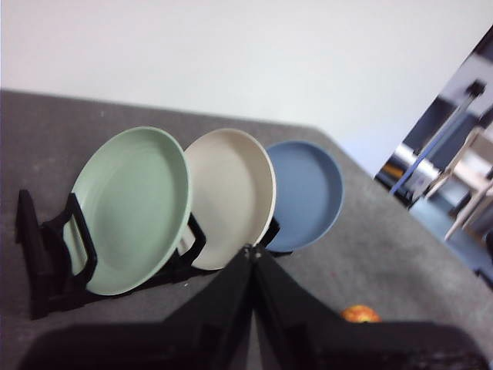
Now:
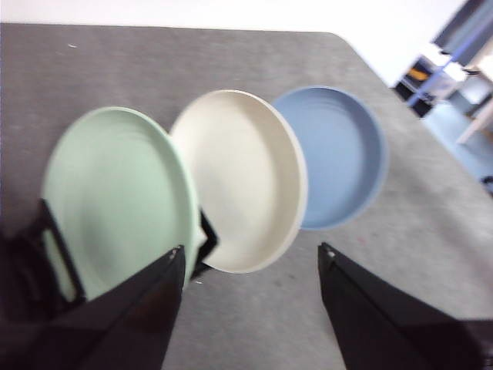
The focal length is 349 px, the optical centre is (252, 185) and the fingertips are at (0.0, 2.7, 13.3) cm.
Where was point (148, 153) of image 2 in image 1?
[159, 163]
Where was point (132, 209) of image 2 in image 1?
[141, 204]
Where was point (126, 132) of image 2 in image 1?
[145, 148]
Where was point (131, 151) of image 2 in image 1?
[146, 163]
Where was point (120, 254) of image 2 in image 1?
[127, 238]
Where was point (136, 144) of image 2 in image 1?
[151, 157]
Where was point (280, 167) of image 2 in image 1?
[257, 186]
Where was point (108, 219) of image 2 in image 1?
[120, 213]
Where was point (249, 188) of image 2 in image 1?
[233, 203]
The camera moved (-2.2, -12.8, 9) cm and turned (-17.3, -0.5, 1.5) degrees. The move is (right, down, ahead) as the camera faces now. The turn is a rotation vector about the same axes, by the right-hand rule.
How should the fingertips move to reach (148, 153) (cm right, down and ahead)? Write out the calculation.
In image 1: (159, 163)
Lens distortion: small
Without the rotation = (159, 163) rotated by (17.3, 0.5, -1.5) degrees = (154, 55)
Parallax in y = 55 - 153 = -98 px
Pixels from centre = 55 - 185 = -130 px
Depth = (focal length × move down - pixels from centre × move ahead) / parallax = (349 × (-12.8) - (-130) × 9) / (-98) = (-4467.2 - (-1170)) / (-98) = -3297.2 / (-98) = 33.6 cm
Right of the camera = (x - centre x) × depth / focal length = (148 - 252) × 33.6 / 349 = -10.0 cm
Down from the camera = (y - centre y) × depth / focal length = (153 - 185) × 33.6 / 349 = -3.1 cm
From the fingertips = (right, down, depth) - fingertips = (-10.0, -3.1, 33.6) - (0.0, 2.7, 13.3) = (-10.0, -5.8, 20.3) cm
Would the fingertips close on that exact spot? no
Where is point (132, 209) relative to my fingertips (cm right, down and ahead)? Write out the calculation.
In image 1: (141, 204)
Lens distortion: small
Without the rotation = (141, 204) rotated by (17.3, 0.5, -1.5) degrees = (140, 100)
Parallax in y = 100 - 209 = -109 px
Pixels from centre = 100 - 185 = -85 px
Depth = (focal length × move down - pixels from centre × move ahead) / parallax = (349 × (-12.8) - (-85) × 9) / (-109) = (-4467.2 - (-765)) / (-109) = -3702.2 / (-109) = 34.0 cm
Right of the camera ≈ -11.5 cm
Down from the camera ≈ 2.3 cm
From the fingertips = (right, down, depth) - fingertips = (-11.5, 2.3, 34.0) - (0.0, 2.7, 13.3) = (-11.5, -0.4, 20.7) cm
Would the fingertips close on that exact spot? no
